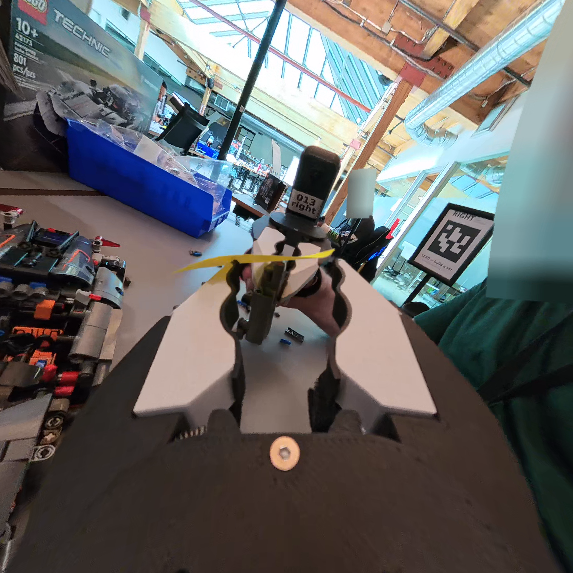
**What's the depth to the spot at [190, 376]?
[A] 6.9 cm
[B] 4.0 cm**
A

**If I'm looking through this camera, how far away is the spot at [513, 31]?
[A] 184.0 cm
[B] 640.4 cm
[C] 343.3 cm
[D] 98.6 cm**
A

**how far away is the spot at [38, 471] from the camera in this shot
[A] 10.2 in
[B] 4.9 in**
B

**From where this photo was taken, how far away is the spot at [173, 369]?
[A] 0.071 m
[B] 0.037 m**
A

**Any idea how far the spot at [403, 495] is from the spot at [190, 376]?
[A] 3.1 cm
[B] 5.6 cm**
B

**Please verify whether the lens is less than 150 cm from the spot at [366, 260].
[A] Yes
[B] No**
B

